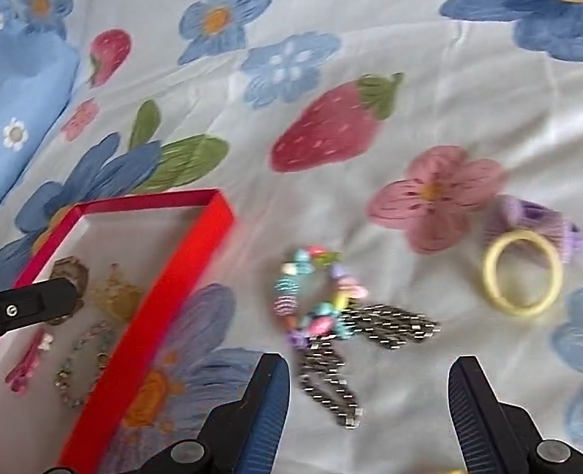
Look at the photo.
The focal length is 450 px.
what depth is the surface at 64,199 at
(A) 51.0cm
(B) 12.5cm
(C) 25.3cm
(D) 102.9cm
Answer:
A
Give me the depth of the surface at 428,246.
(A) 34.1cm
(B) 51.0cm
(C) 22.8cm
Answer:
C
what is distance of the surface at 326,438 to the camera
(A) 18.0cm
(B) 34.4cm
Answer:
A
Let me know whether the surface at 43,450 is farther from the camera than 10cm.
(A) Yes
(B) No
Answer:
A
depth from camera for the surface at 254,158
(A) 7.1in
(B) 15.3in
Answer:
B
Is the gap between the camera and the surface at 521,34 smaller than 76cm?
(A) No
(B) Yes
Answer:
B
